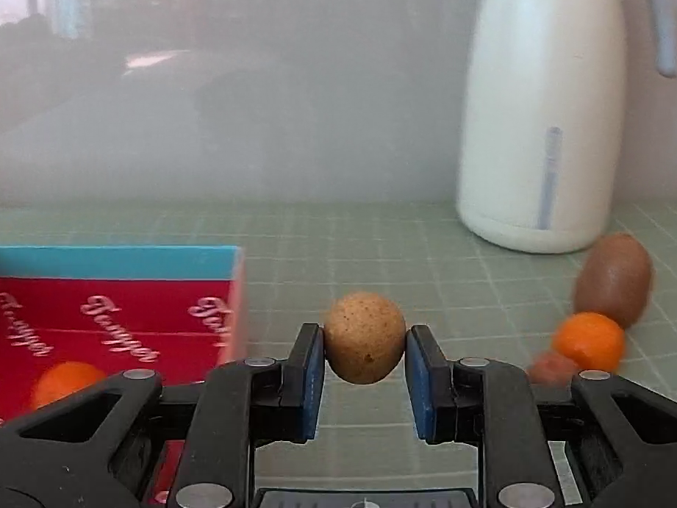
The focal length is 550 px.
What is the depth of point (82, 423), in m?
0.080
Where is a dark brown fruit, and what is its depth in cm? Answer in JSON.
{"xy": [613, 284], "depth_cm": 28.8}
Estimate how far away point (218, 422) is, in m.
0.079
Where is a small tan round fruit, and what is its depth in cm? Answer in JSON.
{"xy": [364, 323], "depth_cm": 13.5}
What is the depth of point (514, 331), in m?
0.316
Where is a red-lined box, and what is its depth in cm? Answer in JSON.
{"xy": [20, 310], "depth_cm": 28.7}
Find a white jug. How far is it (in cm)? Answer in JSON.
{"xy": [547, 68], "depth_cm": 36.1}
